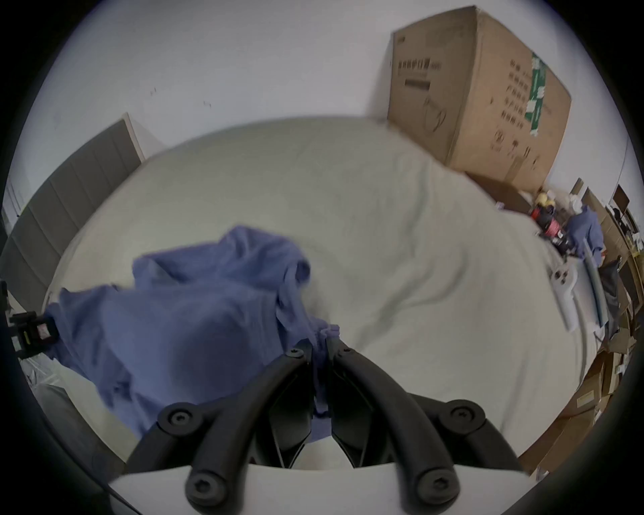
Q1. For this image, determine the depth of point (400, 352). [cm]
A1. I'd estimate 16.4 cm.

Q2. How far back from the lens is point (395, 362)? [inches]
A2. Somewhere near 6.2 in.

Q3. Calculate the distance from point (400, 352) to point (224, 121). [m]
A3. About 1.191 m, straight-line.

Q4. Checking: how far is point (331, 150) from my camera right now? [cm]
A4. About 44.6 cm from the camera.

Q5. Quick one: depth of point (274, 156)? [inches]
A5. Roughly 16.9 in from the viewpoint.

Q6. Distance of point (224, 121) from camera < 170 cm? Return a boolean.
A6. True

